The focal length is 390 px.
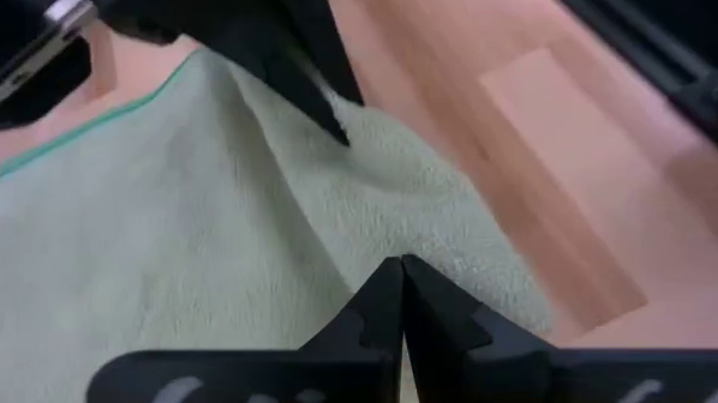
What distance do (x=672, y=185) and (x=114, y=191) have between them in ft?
0.79

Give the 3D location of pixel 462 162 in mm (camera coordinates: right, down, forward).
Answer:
(43, -16, 160)

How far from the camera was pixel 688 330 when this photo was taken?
0.12 m

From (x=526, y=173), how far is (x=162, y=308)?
0.519 feet

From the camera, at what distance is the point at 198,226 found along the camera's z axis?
0.17 metres

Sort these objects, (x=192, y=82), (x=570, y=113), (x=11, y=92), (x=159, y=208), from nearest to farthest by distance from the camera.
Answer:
(x=11, y=92) < (x=570, y=113) < (x=159, y=208) < (x=192, y=82)

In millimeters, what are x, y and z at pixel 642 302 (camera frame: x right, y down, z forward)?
(92, 33, 124)

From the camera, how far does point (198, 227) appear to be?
17.3 cm

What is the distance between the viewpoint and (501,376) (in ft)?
0.15

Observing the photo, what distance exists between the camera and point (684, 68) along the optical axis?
15.4cm

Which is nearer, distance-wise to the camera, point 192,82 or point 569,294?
point 569,294

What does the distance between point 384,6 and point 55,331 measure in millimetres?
224

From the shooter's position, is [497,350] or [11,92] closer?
[497,350]

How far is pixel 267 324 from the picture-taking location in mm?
147

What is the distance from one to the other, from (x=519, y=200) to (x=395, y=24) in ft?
0.38

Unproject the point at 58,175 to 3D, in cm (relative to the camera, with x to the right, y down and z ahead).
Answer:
(-16.3, -1.4, 21.0)

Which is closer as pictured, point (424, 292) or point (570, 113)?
point (424, 292)

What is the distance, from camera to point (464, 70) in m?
0.18

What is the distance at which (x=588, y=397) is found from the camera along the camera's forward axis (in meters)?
0.04

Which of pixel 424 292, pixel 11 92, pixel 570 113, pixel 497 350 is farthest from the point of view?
pixel 570 113

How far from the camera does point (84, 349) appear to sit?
16.3 centimetres

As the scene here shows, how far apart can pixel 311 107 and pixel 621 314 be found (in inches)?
4.87

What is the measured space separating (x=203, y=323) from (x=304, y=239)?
0.05 m
